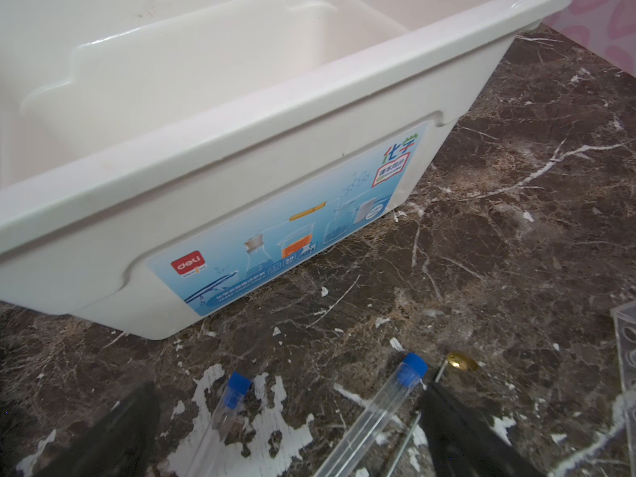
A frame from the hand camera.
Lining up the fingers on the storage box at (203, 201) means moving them 1 in to the left and 2 in up.
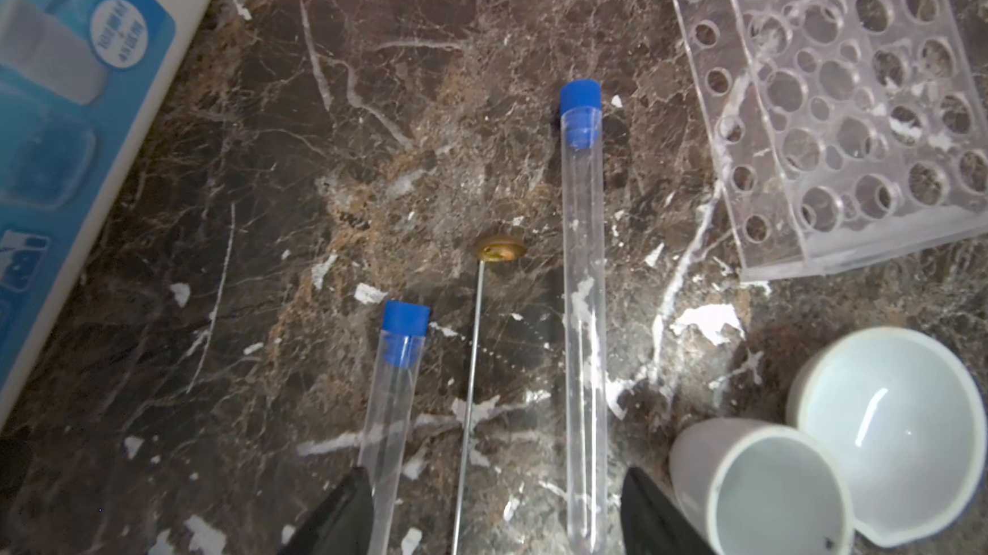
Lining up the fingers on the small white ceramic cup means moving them 4 in to the right and 1 in down.
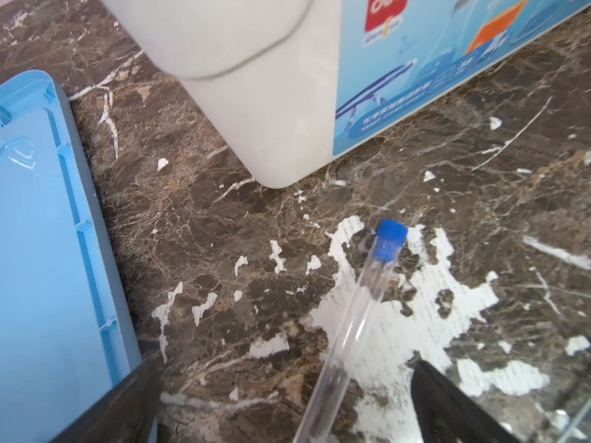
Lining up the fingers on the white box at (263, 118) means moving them 0 in to the left and 3 in up.
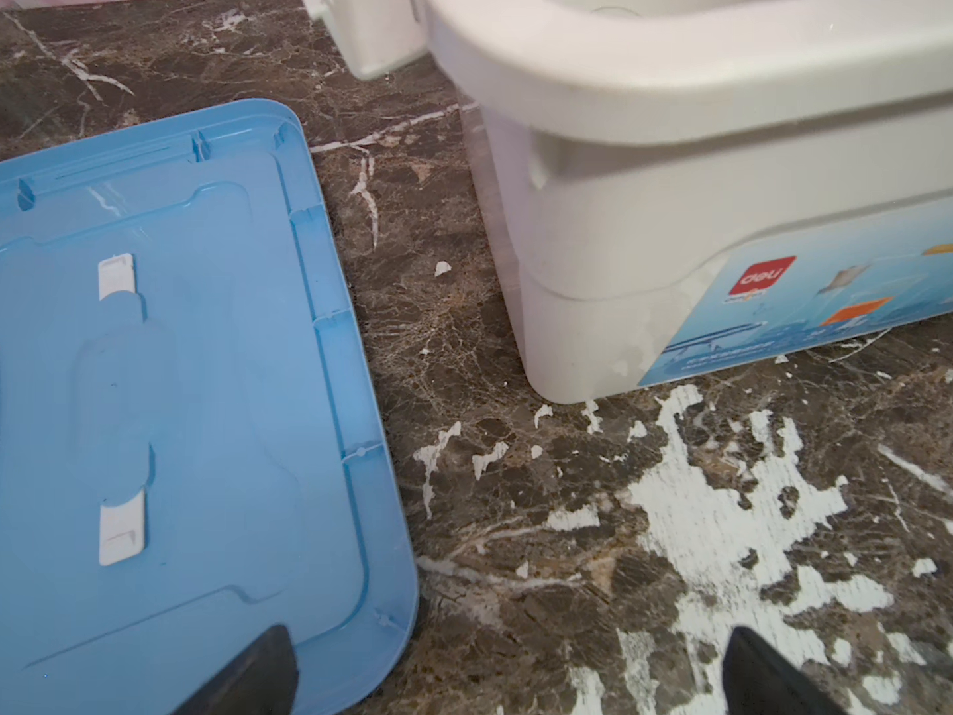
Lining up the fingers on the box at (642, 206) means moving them 1 in to the right and 3 in up.
